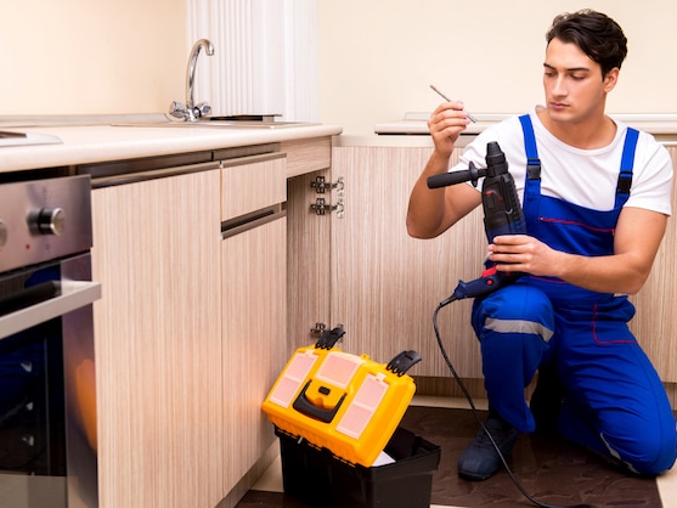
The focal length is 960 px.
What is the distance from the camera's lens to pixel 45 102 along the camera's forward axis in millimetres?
2367

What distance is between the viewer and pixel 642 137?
2448 mm

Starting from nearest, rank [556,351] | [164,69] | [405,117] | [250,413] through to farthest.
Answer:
[250,413]
[556,351]
[164,69]
[405,117]

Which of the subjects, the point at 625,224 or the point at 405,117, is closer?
the point at 625,224

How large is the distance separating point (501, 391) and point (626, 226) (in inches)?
20.1

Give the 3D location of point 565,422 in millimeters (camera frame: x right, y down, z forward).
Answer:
(617, 457, 2596)

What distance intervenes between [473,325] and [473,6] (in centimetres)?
147

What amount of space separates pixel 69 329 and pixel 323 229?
63.0 inches

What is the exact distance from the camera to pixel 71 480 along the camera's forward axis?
1.35m

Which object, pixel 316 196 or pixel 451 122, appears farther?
pixel 316 196

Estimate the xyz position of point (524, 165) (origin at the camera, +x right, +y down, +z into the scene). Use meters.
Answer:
(0.48, -0.23, 2.46)

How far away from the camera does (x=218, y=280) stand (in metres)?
1.88

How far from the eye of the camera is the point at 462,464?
7.78ft

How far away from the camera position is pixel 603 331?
2473mm

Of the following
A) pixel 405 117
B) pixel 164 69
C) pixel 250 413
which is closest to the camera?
pixel 250 413

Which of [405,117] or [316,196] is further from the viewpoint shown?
[405,117]

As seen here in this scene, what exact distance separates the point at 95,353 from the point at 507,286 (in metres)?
1.30

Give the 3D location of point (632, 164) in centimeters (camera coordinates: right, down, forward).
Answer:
(74, -22, 239)

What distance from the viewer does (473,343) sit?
284 centimetres

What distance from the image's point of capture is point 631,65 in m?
3.41

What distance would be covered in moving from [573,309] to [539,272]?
0.87ft

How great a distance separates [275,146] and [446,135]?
409mm

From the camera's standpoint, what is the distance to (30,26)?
228cm
